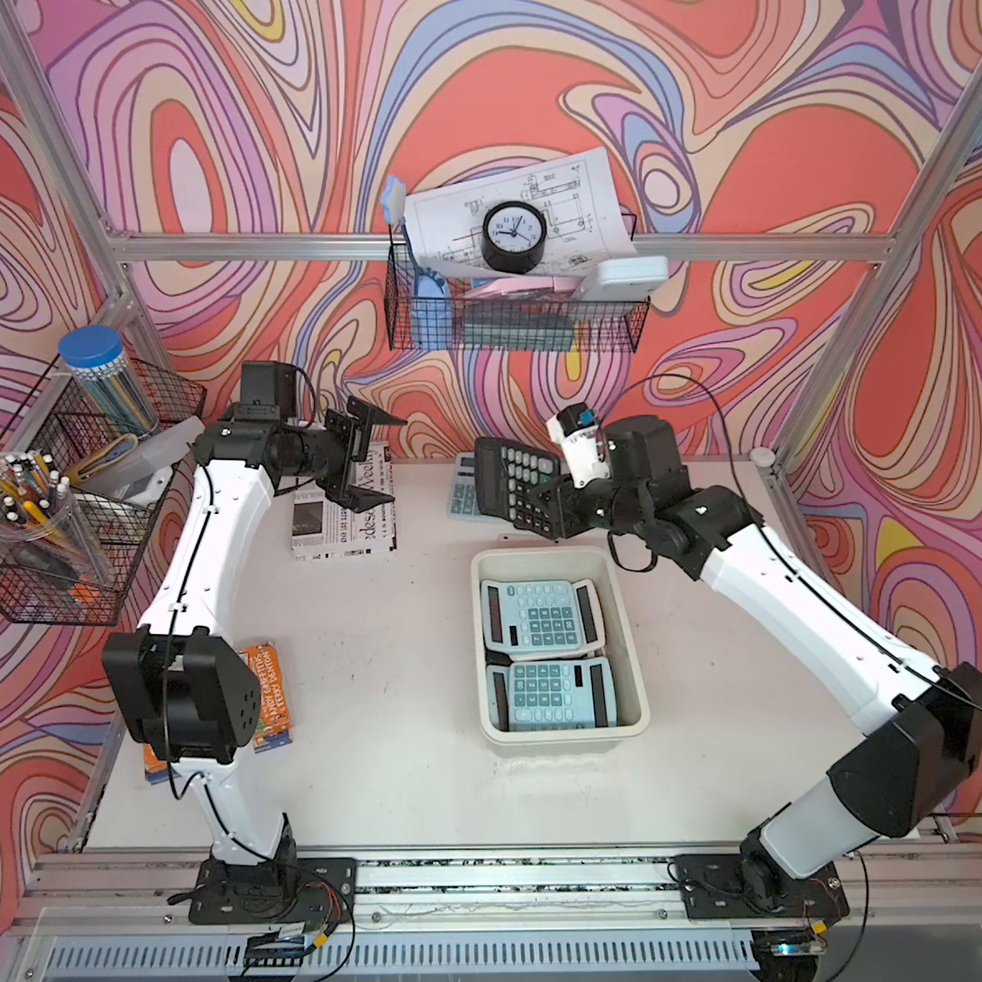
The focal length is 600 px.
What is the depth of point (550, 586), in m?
0.935
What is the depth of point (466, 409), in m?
1.177
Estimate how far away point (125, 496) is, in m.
0.744
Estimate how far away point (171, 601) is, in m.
0.489
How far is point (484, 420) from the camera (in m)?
1.195
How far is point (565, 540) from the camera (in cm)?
68.4
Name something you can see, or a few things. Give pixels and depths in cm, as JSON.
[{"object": "blue lid pencil jar", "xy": [122, 398], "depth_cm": 75.1}, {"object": "black wire side basket", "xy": [56, 525], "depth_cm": 62.6}, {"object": "clear cup of pens", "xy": [29, 509], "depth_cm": 57.3}]
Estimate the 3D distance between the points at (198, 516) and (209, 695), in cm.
15.9
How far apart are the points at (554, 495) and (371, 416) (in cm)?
23.7
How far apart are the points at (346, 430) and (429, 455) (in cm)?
55.1
